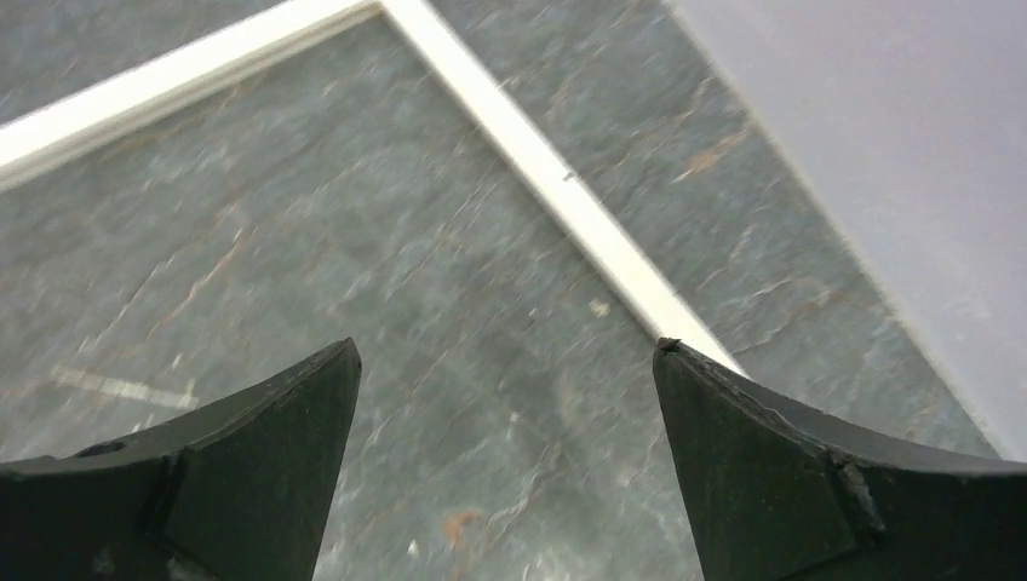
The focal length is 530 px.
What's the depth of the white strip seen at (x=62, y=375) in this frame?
9.6 inches.
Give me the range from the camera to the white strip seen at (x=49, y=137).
10.4 inches.
